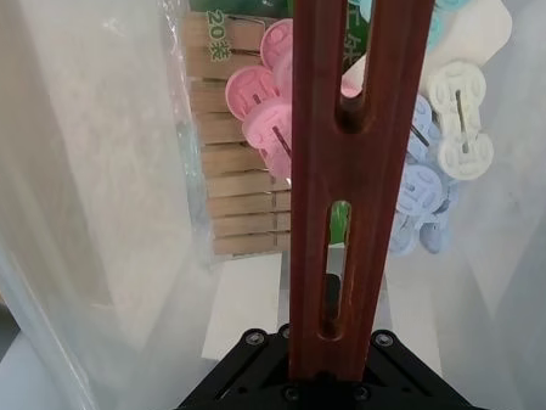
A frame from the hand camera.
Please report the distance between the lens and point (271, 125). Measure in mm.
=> Its depth is about 209 mm.
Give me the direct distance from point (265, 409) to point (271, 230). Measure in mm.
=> ~159 mm
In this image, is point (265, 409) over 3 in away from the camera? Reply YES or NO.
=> YES.
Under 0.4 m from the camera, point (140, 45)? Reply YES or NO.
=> YES.
